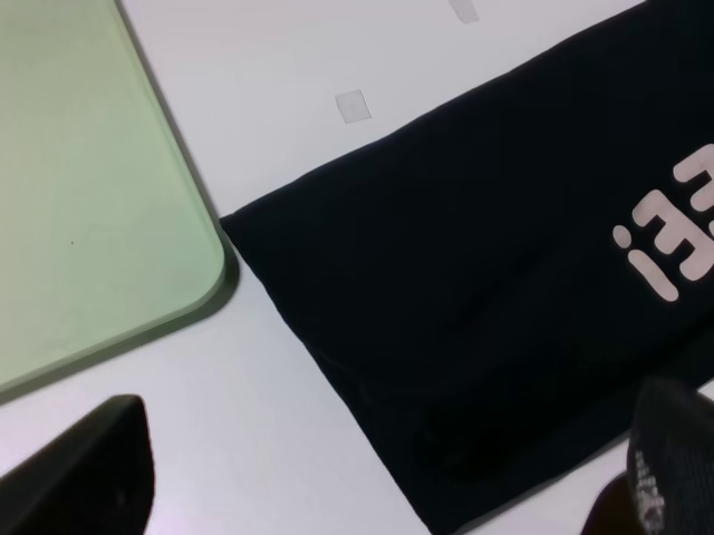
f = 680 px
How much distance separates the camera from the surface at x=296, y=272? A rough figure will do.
41 cm.
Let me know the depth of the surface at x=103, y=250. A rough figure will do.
43 cm.
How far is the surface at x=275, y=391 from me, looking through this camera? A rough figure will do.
38 cm.
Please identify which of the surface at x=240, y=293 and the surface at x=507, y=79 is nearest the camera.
The surface at x=240, y=293.
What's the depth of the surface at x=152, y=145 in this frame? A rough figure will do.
47 cm.
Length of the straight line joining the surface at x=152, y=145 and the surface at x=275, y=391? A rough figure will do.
21 cm.
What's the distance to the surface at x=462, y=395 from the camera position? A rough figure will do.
37 cm.
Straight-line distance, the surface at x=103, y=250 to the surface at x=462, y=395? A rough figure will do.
24 cm.
